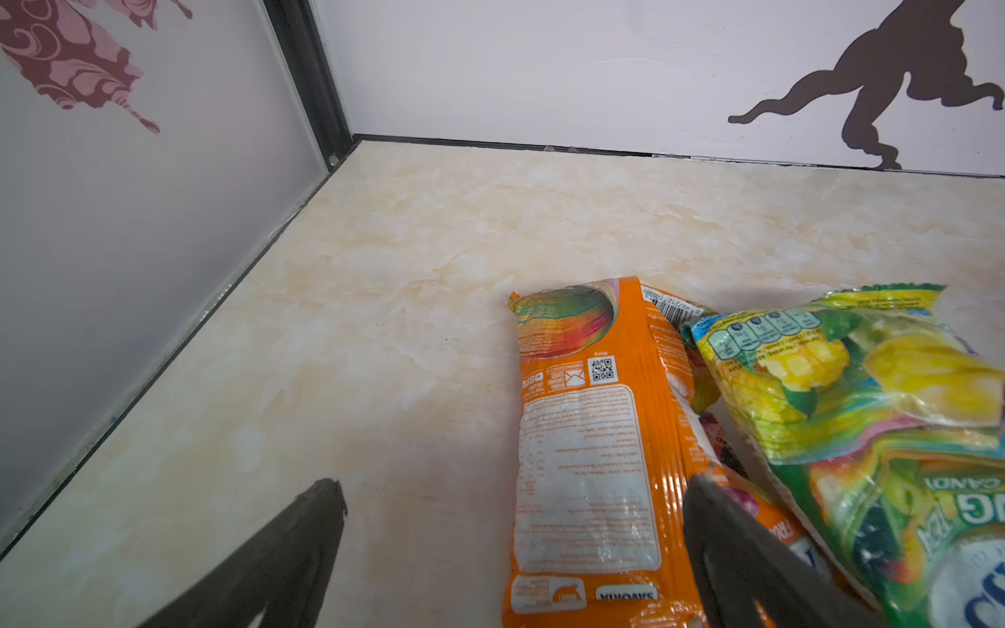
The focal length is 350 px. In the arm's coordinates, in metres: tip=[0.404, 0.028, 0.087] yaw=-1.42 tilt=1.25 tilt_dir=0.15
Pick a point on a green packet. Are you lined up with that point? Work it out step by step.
Green packet: at (863, 397)
Spot straight below the gripper: (506, 559)
Gap right in the picture ≈ 0.125 m
Gap up in the picture ≈ 0.031 m
Picture right, in the arm's axes = (cos(yaw), sin(yaw)) = (cos(-1.42), sin(-1.42)) = (0.150, -0.989)
Picture up, in the arm's axes = (-sin(yaw), cos(yaw)) = (0.989, 0.150)
Move = gap right × picture right + gap up × picture up = 0.125 × (0.150, -0.989) + 0.031 × (0.989, 0.150) = (0.049, -0.119) m
Goal = tip + move = (0.404, 0.028) + (0.049, -0.119) = (0.453, -0.091) m
Length of the move = √(0.049² + (-0.119)²) = 0.129 m
Lined up (within 0.02 m)? 0.129 ≥ 0.02, so no
